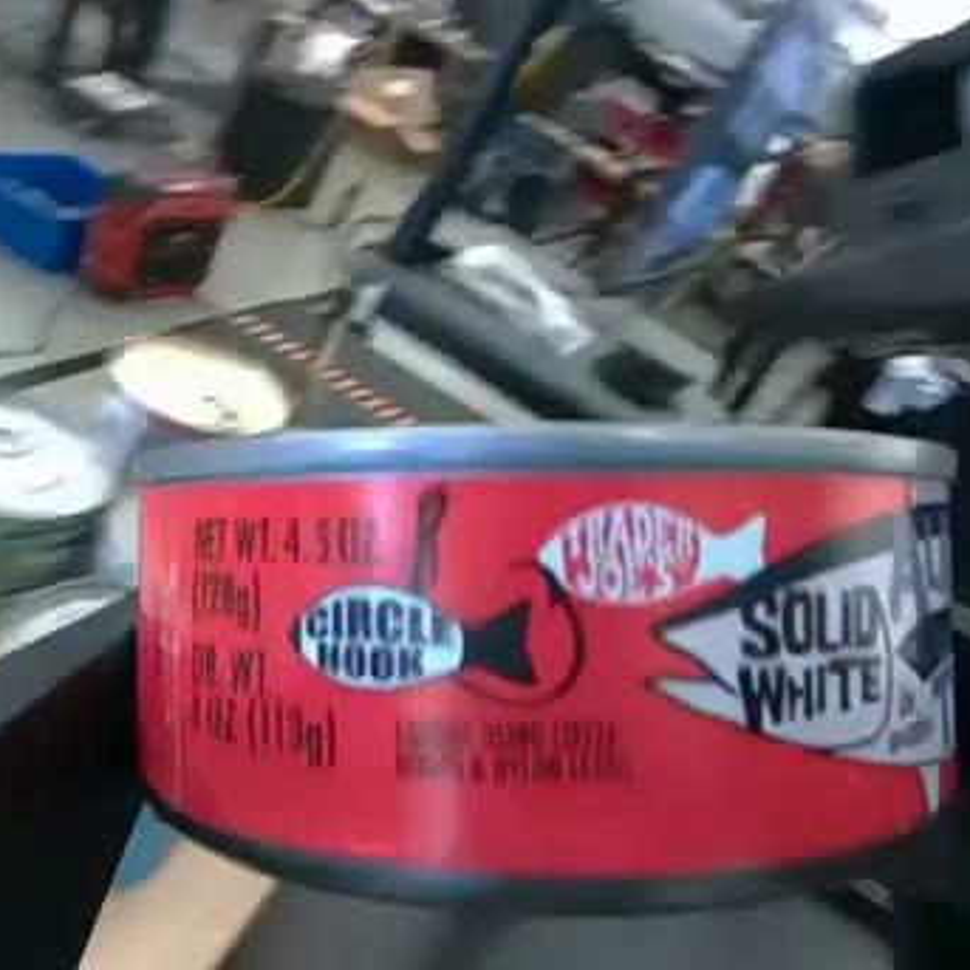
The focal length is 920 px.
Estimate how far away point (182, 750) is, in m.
0.079
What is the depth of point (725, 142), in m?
0.947
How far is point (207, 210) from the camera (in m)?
2.993
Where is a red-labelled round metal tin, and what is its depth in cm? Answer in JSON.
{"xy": [544, 657], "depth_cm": 6.8}
